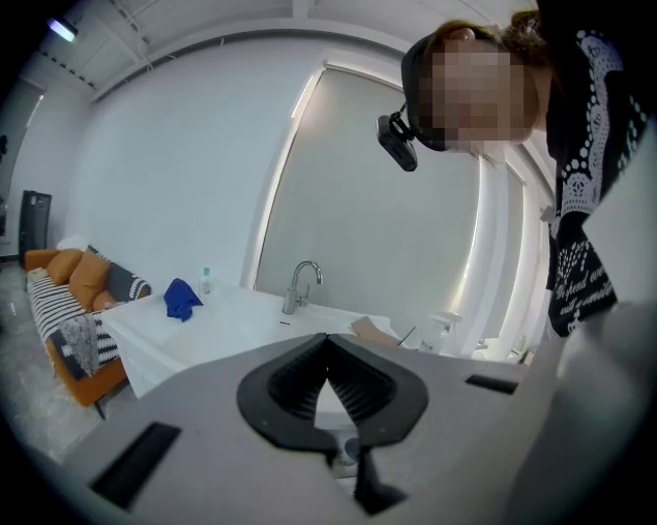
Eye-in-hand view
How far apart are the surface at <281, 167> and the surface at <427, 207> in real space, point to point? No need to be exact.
About 988 mm.
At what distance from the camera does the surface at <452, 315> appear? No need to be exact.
Around 338 mm.
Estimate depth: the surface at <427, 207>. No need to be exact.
I'd say 946 mm.
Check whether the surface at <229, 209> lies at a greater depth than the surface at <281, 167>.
nope
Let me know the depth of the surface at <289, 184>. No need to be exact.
I'd say 835 mm.
